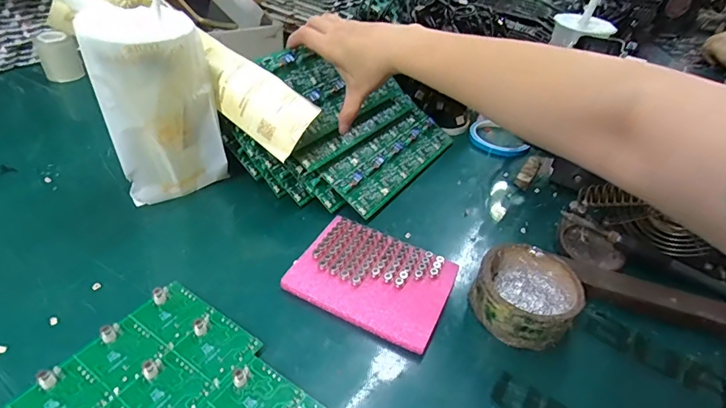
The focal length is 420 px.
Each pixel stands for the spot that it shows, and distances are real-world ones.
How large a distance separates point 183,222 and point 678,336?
0.50 metres

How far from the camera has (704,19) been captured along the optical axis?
1074 millimetres

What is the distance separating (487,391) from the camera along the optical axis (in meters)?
0.34

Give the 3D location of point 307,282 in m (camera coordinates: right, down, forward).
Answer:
(-0.052, 0.073, 0.394)

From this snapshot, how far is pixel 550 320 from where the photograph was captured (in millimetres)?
348

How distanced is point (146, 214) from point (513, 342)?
396 mm

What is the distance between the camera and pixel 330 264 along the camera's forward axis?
0.41 metres

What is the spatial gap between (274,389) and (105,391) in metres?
0.12

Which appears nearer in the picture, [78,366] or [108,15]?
[78,366]

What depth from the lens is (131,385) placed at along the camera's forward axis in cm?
31.0

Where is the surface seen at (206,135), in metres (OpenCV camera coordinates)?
(-0.170, -0.075, 0.459)

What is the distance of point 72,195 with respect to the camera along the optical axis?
46.6cm

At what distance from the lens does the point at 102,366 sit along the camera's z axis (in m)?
0.32

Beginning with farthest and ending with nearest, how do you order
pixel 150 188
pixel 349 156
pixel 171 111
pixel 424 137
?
pixel 424 137 → pixel 349 156 → pixel 150 188 → pixel 171 111

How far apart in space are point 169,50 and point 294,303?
0.826 feet

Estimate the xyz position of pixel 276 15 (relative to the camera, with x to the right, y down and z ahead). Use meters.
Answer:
(-0.179, -0.389, 0.873)

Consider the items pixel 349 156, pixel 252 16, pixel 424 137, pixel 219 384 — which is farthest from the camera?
pixel 252 16

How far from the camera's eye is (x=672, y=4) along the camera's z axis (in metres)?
1.01

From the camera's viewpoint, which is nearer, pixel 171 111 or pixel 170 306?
pixel 170 306

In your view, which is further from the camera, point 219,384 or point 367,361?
point 367,361

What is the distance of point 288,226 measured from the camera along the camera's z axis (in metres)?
0.47

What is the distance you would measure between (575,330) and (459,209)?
186 mm
